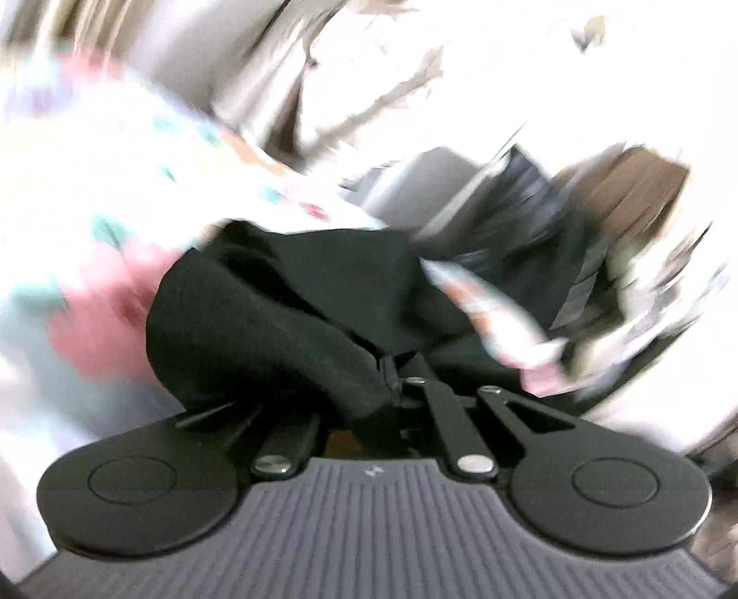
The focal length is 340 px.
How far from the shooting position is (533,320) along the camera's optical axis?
3.793 ft

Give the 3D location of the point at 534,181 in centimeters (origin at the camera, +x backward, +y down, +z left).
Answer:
(-101.9, -37.1, -53.8)

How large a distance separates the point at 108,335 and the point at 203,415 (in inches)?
8.61

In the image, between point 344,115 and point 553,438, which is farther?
point 344,115

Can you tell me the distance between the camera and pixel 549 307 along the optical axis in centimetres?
115.4

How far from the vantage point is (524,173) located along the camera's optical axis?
1.004 metres

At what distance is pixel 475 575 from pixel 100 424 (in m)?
0.246

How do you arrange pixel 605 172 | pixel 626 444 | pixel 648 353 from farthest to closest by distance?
pixel 648 353 → pixel 605 172 → pixel 626 444

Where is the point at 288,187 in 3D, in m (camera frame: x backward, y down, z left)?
(-0.592, -0.190, 0.155)

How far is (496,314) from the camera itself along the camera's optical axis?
886 millimetres

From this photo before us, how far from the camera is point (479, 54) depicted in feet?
2.348

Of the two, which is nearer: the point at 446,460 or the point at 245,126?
the point at 446,460

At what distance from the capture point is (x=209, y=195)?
43.2 cm

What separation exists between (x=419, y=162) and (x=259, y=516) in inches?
51.44

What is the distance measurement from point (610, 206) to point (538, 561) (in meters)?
1.435

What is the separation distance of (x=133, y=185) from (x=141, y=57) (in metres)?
1.064

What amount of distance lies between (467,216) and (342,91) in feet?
1.897

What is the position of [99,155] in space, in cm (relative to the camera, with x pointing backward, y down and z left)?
(-33.0, -18.8, 37.6)

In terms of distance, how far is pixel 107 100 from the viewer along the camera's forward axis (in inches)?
16.27

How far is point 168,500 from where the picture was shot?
4.6 centimetres

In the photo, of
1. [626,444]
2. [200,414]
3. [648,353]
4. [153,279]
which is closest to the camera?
[626,444]

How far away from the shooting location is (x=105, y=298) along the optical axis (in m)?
0.232

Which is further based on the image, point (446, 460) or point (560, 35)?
point (560, 35)
